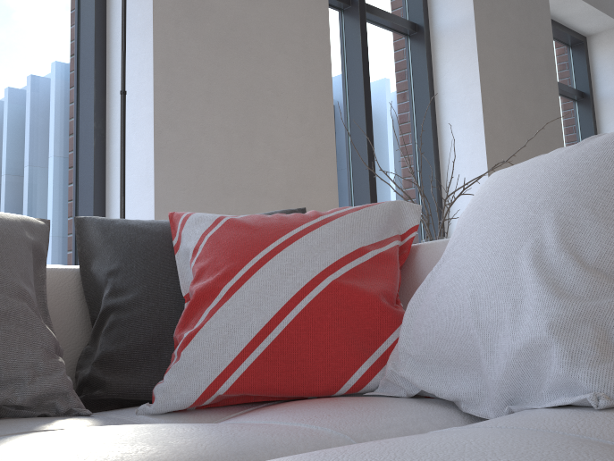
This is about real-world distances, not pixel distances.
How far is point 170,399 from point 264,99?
2262 mm

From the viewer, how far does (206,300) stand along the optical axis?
1.41 metres

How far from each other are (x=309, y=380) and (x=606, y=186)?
22.8 inches

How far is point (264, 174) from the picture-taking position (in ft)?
11.1

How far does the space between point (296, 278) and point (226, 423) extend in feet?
1.06

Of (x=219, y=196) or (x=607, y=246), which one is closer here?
(x=607, y=246)

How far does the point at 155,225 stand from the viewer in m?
1.72

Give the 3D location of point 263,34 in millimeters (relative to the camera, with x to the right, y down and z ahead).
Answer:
(-193, -866, 3475)

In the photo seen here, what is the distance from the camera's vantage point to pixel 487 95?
474 cm

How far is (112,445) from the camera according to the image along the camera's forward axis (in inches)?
33.8

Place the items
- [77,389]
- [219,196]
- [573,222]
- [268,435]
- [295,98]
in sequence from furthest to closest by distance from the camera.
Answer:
[295,98]
[219,196]
[77,389]
[573,222]
[268,435]

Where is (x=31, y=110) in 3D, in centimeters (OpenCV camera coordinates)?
(-109, -48, 318)

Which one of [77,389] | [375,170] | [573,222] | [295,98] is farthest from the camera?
[375,170]

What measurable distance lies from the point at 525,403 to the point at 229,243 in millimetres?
652

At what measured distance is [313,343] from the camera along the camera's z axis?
1347 mm

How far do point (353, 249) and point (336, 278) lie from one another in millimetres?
85

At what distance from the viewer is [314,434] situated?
3.21ft

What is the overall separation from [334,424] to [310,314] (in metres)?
0.34

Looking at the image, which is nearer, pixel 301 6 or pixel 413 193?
pixel 301 6

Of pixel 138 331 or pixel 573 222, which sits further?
pixel 138 331

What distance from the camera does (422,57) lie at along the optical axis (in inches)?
195

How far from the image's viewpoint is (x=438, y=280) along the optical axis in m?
1.23

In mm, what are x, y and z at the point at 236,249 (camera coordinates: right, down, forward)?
(-128, 35, 1459)
